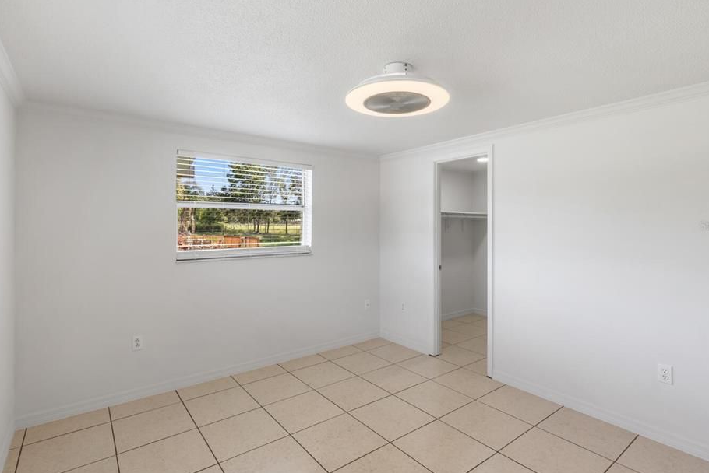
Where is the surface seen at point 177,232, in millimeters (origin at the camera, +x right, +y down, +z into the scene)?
(-1540, -34, 3280)

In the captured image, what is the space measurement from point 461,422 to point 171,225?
2779 mm

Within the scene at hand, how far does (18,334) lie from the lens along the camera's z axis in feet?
8.65

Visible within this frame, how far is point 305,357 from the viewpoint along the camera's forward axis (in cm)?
409

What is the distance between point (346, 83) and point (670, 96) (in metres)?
2.07

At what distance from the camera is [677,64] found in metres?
2.02

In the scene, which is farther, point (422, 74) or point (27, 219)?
point (27, 219)

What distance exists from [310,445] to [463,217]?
156 inches

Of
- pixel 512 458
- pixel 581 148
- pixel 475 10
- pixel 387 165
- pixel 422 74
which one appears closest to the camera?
pixel 475 10

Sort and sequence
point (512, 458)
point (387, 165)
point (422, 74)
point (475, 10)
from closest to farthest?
point (475, 10) → point (422, 74) → point (512, 458) → point (387, 165)

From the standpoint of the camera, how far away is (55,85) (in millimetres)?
2304

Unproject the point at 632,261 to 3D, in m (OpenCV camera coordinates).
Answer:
(1.93, 0.17, 2.66)

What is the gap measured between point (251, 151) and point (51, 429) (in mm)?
2638

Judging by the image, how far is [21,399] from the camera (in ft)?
8.70

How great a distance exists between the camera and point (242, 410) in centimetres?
294

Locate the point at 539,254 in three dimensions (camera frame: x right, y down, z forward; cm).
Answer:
(155, 14, 319)

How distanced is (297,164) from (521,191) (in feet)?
7.25

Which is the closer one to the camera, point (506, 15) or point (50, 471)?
point (506, 15)

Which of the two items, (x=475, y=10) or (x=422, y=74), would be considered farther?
(x=422, y=74)

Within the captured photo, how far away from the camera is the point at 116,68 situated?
2.06 meters

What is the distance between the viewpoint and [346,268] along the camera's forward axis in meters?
4.44

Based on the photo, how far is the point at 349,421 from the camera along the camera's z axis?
2797 mm

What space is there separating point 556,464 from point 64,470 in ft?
9.47
